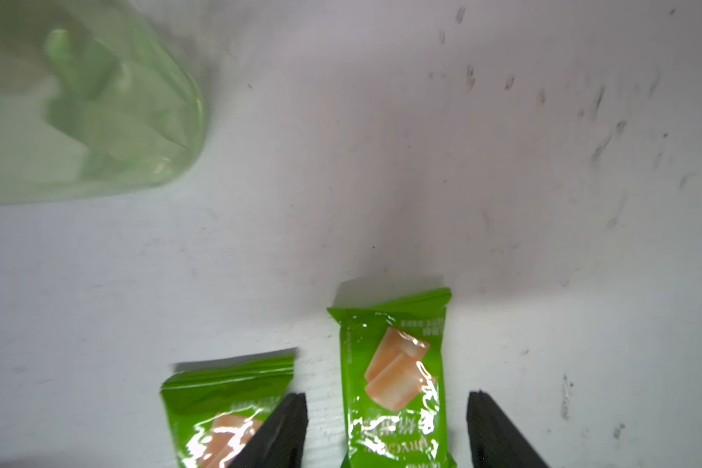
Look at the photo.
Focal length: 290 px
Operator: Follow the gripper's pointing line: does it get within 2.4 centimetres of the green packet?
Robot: yes
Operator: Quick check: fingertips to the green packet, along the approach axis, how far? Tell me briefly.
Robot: Looks like 2.2 centimetres.
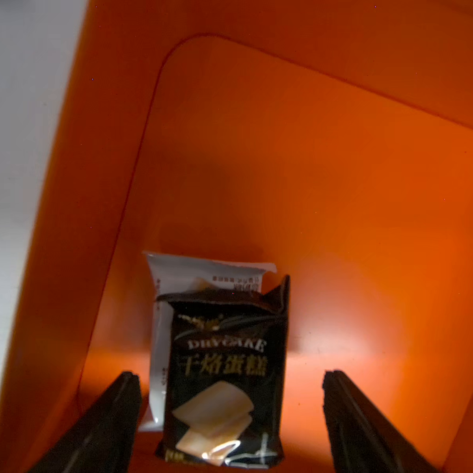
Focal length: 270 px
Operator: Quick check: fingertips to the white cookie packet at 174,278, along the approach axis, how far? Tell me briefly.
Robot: Looks like 2.5 centimetres.
